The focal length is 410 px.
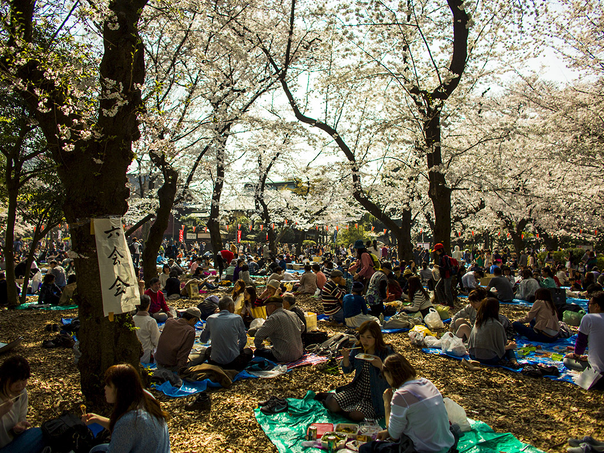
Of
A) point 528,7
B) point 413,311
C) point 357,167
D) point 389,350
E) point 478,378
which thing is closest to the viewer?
point 389,350

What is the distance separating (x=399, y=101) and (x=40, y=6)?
461 inches

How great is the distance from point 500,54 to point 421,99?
9.72 ft

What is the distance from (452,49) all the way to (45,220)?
1228 centimetres

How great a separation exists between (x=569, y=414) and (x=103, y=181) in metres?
5.33

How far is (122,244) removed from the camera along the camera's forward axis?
4110 mm

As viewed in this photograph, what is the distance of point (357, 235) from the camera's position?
3699cm

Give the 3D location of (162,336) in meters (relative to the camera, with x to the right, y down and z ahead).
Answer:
(-1.92, 1.52, 5.61)

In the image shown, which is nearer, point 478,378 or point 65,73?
point 65,73

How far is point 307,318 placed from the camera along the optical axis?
7.50 m

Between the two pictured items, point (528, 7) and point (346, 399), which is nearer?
point (346, 399)

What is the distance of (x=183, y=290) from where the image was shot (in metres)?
12.6

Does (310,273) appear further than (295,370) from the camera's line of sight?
Yes

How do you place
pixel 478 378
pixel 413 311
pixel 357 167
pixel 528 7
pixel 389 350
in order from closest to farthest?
pixel 389 350, pixel 478 378, pixel 413 311, pixel 528 7, pixel 357 167

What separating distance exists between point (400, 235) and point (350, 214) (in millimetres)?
13756

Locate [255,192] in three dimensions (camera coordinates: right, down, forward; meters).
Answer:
(-2.70, -1.96, 23.64)

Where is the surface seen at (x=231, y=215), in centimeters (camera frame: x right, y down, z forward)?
(-637, -98, 3672)

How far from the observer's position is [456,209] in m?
23.8

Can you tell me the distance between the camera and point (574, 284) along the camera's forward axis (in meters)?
13.6

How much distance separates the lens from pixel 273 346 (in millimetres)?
6038

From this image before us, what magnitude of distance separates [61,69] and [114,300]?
7.59ft

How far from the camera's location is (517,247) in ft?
70.4

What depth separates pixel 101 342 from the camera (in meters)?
4.05
